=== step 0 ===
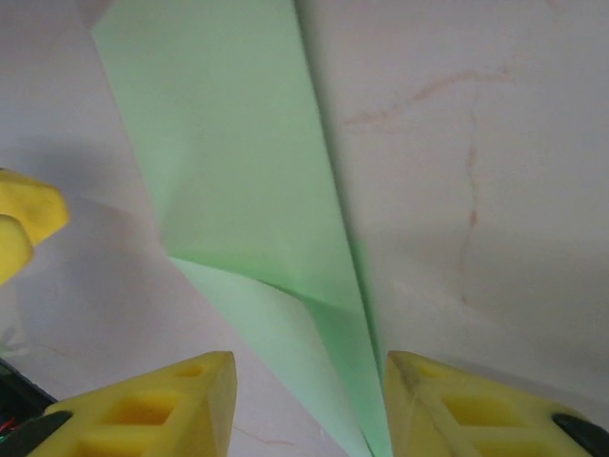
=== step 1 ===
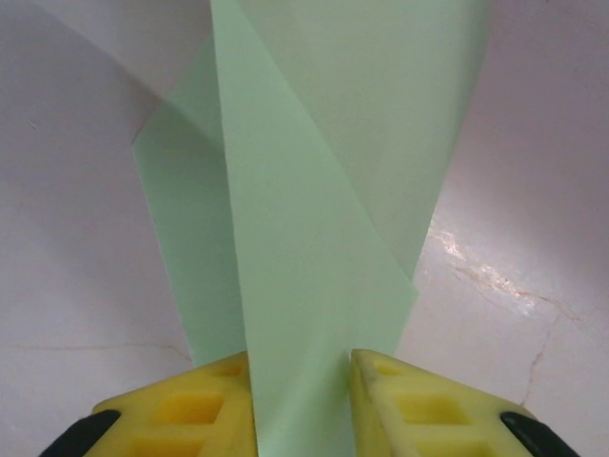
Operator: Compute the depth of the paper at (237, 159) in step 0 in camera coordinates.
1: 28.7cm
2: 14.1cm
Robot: 2: 14.1cm
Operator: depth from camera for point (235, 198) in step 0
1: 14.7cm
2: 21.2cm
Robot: 1: 14.7cm
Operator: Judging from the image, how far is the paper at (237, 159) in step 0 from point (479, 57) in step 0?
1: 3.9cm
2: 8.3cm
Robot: 2: 8.3cm
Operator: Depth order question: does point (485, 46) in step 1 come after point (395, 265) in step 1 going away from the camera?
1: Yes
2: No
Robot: 1: Yes
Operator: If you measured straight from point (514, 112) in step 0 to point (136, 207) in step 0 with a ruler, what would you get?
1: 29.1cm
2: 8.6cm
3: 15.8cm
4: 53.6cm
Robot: 3: 15.8cm
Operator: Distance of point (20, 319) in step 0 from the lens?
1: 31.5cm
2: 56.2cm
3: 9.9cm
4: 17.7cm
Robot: 1: 31.5cm
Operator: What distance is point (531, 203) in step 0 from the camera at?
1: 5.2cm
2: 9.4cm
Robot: 2: 9.4cm
